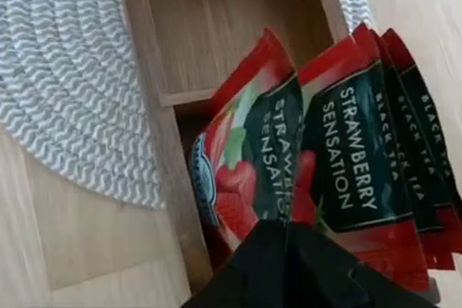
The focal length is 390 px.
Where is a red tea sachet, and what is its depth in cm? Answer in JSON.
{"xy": [357, 185], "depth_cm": 10.6}
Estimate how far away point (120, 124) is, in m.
0.178
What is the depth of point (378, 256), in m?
0.103
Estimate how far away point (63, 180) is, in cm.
17.1
